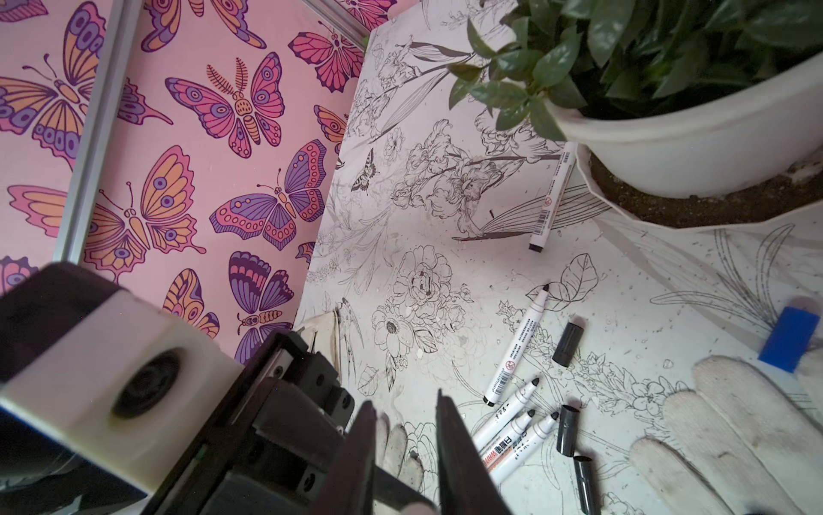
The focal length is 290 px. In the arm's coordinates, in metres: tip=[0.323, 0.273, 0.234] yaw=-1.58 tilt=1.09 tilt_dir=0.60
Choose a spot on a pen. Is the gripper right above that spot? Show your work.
Pen: at (533, 315)
Going straight down, the gripper lands at: (599, 383)
Offset right in the picture ≈ -0.039 m
Offset up in the picture ≈ 0.054 m
Picture right, in the arm's axes = (cos(yaw), sin(yaw)) = (cos(-1.58), sin(-1.58)) = (-0.009, -1.000)
Picture up, in the arm's axes = (-sin(yaw), cos(yaw)) = (1.000, -0.009)
Move = offset right × picture right + offset up × picture up = -0.039 × (-0.009, -1.000) + 0.054 × (1.000, -0.009) = (0.054, 0.039) m
New position = tip + move = (0.323, 0.273) + (0.054, 0.039) = (0.377, 0.312) m
Distance to move = √(0.054² + 0.039²) = 0.067 m
Lined up (within 0.02 m)? 0.067 ≥ 0.02, so no
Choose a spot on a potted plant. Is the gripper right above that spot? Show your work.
Potted plant: at (684, 86)
Going straight down, the gripper lands at: (599, 383)
Offset right in the picture ≈ 0.090 m
Offset up in the picture ≈ 0.107 m
Picture right, in the arm's axes = (cos(yaw), sin(yaw)) = (cos(-1.58), sin(-1.58)) = (-0.009, -1.000)
Picture up, in the arm's axes = (-sin(yaw), cos(yaw)) = (1.000, -0.009)
Move = offset right × picture right + offset up × picture up = 0.090 × (-0.009, -1.000) + 0.107 × (1.000, -0.009) = (0.106, -0.091) m
New position = tip + move = (0.323, 0.273) + (0.106, -0.091) = (0.429, 0.182) m
Distance to move = √(0.106² + (-0.091)²) = 0.140 m
Lined up (within 0.02 m)? 0.140 ≥ 0.02, so no
